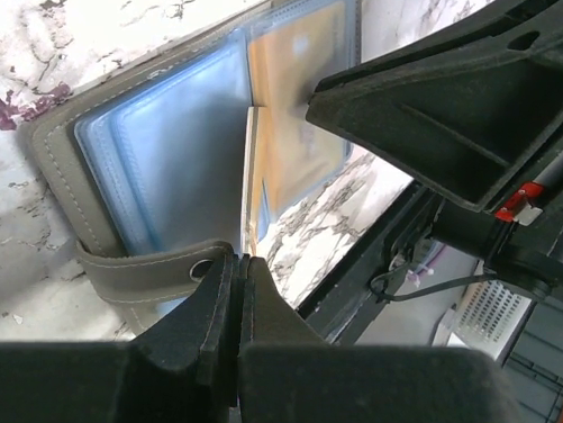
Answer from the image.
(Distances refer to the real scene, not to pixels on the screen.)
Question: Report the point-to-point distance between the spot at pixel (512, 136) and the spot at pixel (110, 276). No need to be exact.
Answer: 151mm

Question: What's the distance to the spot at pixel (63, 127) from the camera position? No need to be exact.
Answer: 117mm

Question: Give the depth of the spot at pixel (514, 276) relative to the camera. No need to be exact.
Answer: 393mm

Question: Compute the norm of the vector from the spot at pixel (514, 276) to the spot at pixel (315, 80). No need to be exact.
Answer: 298mm

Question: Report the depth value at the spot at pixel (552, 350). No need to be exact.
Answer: 2407mm

